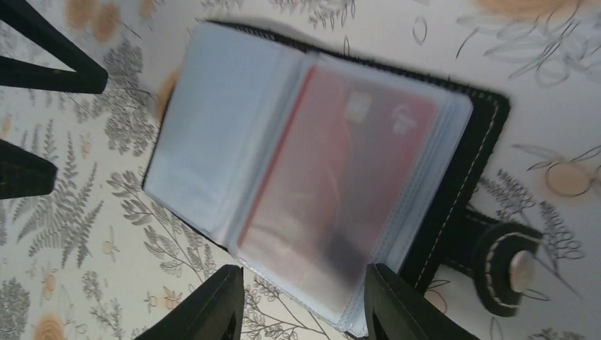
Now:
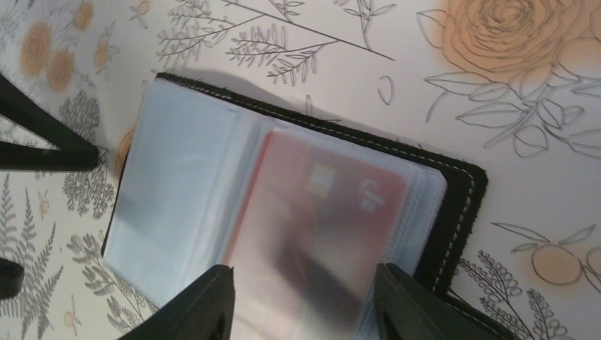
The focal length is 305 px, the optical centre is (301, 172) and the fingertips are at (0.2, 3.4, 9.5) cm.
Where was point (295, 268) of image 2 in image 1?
[329, 184]
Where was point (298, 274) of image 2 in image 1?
[332, 190]
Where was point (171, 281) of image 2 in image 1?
[209, 207]
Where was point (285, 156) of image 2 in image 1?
[326, 87]
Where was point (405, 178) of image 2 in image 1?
[437, 102]
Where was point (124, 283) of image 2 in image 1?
[161, 213]
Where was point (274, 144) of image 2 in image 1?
[316, 77]
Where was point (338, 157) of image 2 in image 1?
[375, 85]
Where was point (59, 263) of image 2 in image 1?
[99, 198]
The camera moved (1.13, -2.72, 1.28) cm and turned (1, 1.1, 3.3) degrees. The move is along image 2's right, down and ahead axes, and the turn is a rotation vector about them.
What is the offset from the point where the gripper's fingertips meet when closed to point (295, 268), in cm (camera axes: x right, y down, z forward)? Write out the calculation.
Same point in image 1: (329, 184)
Lens distortion: small
With the camera's turn undone = (329, 184) rotated by (-1, -1.1, -3.3) degrees = (324, 188)
Parallax in y = 188 - 268 = -80 px
Pixels from centre = 188 - 172 = 16 px
Depth = (focal length * move down - pixels from centre * move ahead) / parallax = (305 * (-2.72) - 16 * 1.28) / (-80) = (-829.6 - 20.48) / (-80) = -850.08 / (-80) = 10.6 cm
Right of the camera = (x - centre x) * depth / focal length = (295 - 301) * 10.6 / 305 = -0.2 cm
Down from the camera = (y - centre y) * depth / focal length = (268 - 172) * 10.6 / 305 = 3.3 cm
From the fingertips = (right, down, depth) - fingertips = (-0.2, 3.3, 10.6) - (0.2, 3.4, 9.5) = (-0.4, -0.1, 1.1) cm
Between the fingers? maybe
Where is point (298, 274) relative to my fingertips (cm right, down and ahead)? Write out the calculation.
Same point in image 1: (332, 190)
Lens distortion: small
With the camera's turn undone = (332, 190) rotated by (-1, -1.1, -3.3) degrees = (327, 194)
Parallax in y = 194 - 274 = -80 px
Pixels from centre = 194 - 172 = 22 px
Depth = (focal length * move down - pixels from centre * move ahead) / parallax = (305 * (-2.72) - 22 * 1.28) / (-80) = (-829.6 - 28.16) / (-80) = -857.76 / (-80) = 10.7 cm
Right of the camera = (x - centre x) * depth / focal length = (298 - 301) * 10.7 / 305 = -0.1 cm
Down from the camera = (y - centre y) * depth / focal length = (274 - 172) * 10.7 / 305 = 3.6 cm
From the fingertips = (right, down, depth) - fingertips = (-0.1, 3.6, 10.7) - (0.2, 3.4, 9.5) = (-0.3, 0.2, 1.2) cm
Between the fingers? maybe
